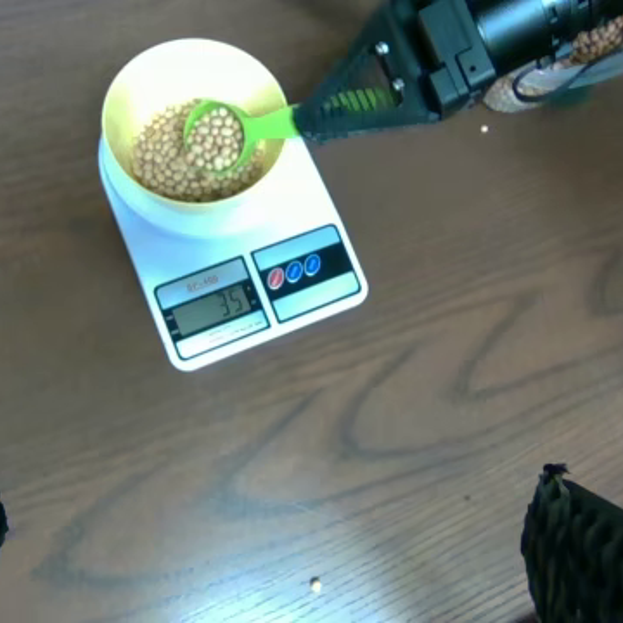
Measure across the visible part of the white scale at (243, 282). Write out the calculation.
Physical size ≈ 14.9 cm
Edges: (134, 260), (324, 186)
Size in the image = sqrt((324 - 134)^2 + (260 - 186)^2) = 204 px
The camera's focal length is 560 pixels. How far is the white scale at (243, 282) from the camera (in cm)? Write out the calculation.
Depth = focal length * physical size / size in the image = 560 * 14.9 / 204 = 40.9 cm
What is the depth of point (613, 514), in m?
0.08
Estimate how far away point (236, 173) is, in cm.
38.4
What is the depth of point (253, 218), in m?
0.40
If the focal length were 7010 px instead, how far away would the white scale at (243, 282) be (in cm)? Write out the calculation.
Depth = focal length * physical size / size in the image = 7010 * 14.9 / 204 = 512.0 cm
